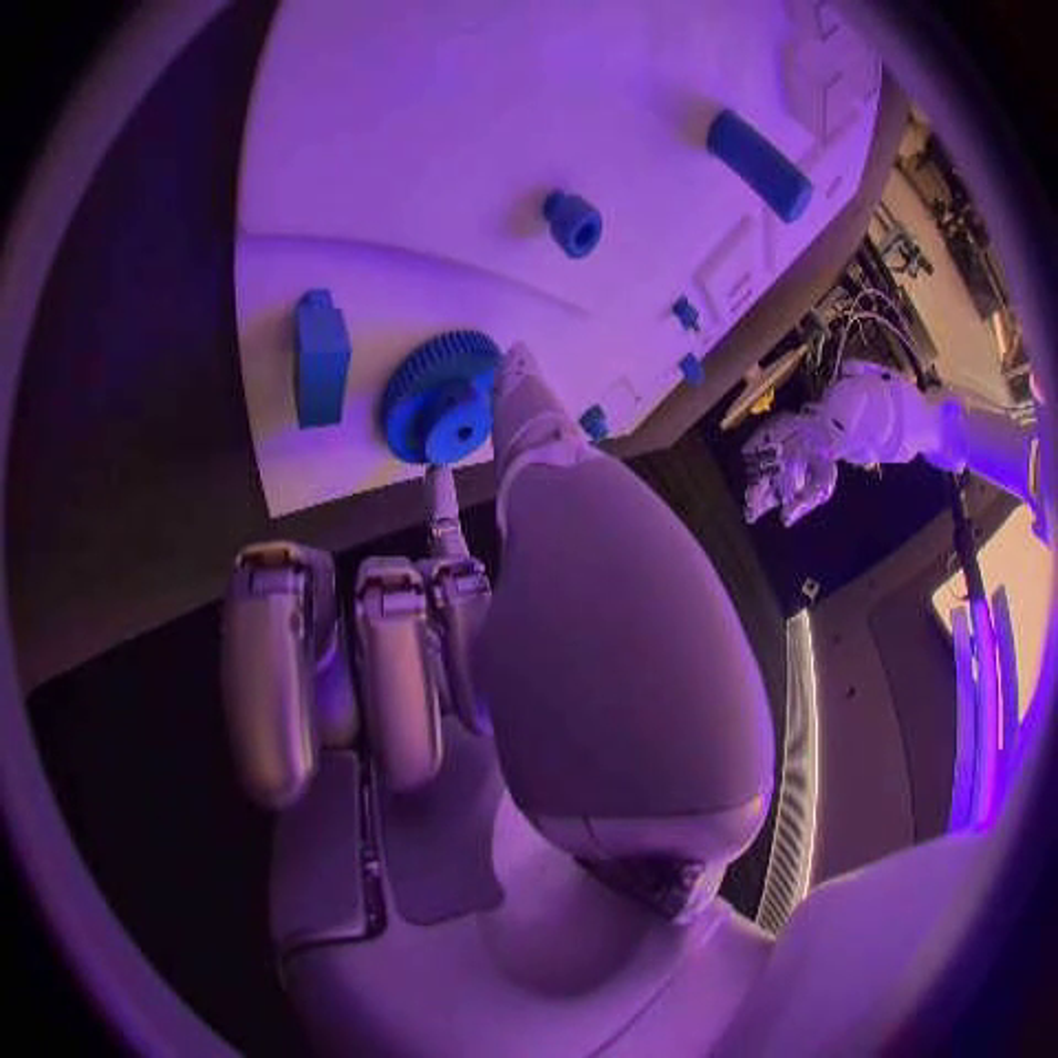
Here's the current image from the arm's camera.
How much length does the blue block have? Measure in centimeters.
Answer: 3.1 centimeters
What's the distance to the gear from the camera position? Measure in centimeters.
Answer: 10.5 centimeters
How far apart, point to point, are the small blue peg and the gear? Measure in centimeters.
Answer: 6.7 centimeters
What's the depth to the small blue peg? Measure in centimeters.
Answer: 6.0 centimeters
